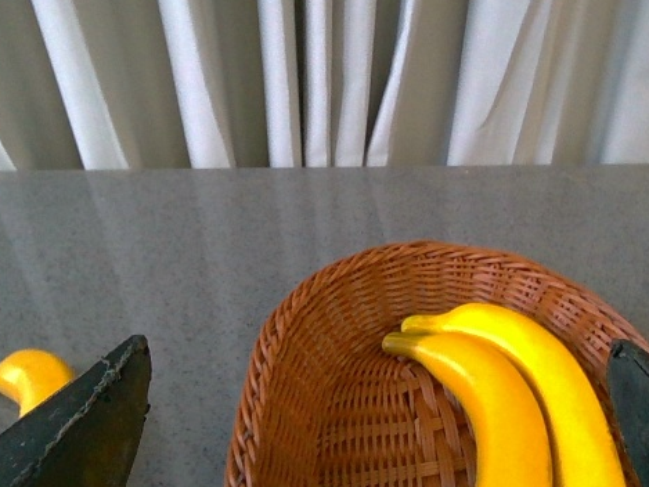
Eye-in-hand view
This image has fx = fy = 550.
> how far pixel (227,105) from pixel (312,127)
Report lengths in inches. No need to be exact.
The distance is about 4 inches.
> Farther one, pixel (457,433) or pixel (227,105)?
Looks like pixel (227,105).
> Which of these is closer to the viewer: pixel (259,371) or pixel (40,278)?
Pixel (259,371) is closer.
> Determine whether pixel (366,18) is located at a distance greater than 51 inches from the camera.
No
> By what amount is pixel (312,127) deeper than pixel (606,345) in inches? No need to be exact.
By about 12 inches.
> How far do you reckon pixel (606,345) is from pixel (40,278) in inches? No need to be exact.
18 inches or so.
